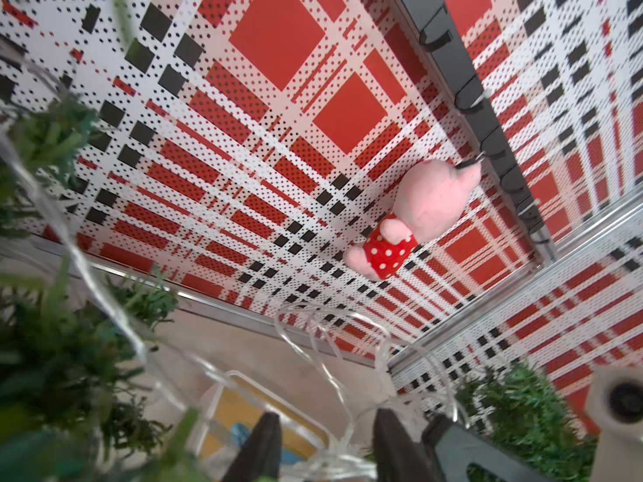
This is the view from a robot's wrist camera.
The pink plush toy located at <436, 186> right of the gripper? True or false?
True.

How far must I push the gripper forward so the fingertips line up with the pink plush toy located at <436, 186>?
Still 29.0 cm.

